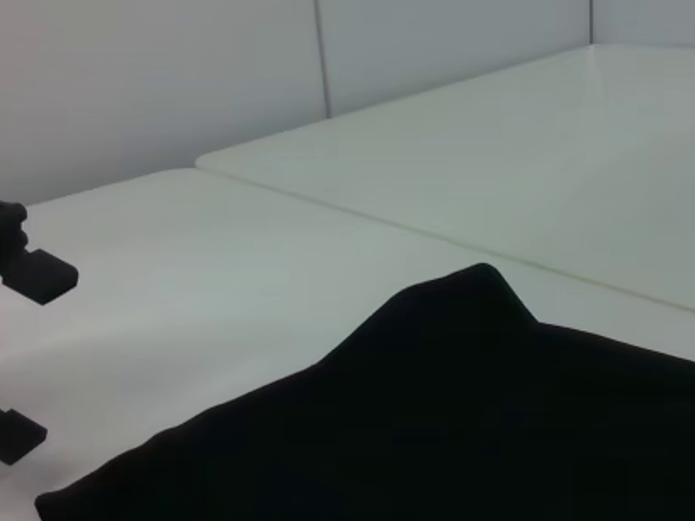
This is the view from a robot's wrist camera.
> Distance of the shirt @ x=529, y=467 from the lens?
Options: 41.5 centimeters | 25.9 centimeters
41.5 centimeters
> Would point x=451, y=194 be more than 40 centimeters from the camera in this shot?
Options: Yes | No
Yes
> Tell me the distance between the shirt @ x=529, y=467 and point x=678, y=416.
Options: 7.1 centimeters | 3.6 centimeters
7.1 centimeters
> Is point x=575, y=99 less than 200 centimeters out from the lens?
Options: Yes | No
Yes
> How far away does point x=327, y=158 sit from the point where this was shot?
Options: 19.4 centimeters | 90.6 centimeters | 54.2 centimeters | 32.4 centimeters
90.6 centimeters
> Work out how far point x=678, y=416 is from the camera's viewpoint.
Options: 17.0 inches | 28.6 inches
17.0 inches
